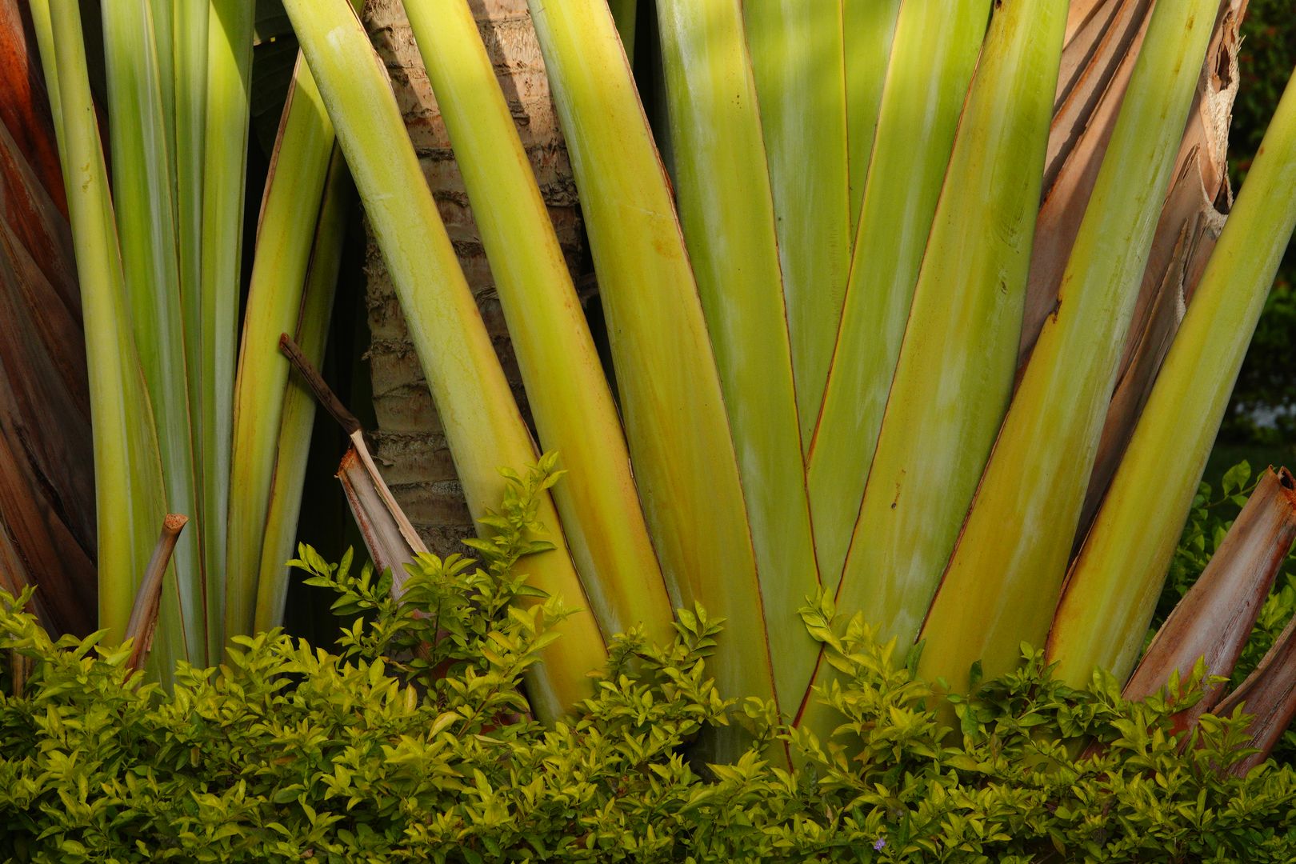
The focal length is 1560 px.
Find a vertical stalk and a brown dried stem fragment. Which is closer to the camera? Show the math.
Vertical stalk: pixel (265, 332), depth ≈ 179.6 cm
Brown dried stem fragment: pixel (152, 594), depth ≈ 157.8 cm
Compare the depths: 157.8 < 179.6
Answer: brown dried stem fragment
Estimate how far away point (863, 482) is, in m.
1.612
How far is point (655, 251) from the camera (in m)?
1.611
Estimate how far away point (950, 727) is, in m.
1.562
